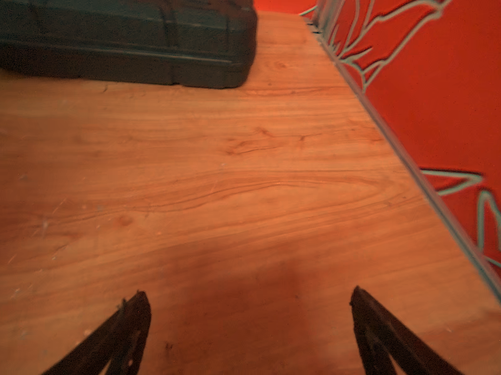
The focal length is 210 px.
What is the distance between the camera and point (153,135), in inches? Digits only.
7.2
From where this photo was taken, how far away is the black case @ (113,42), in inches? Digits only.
6.8
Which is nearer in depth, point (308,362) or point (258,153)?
point (308,362)
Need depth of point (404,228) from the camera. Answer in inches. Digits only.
7.1
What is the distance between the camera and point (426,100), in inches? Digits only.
10.6
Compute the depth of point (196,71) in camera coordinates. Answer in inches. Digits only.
8.0
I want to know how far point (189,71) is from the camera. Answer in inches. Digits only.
8.0
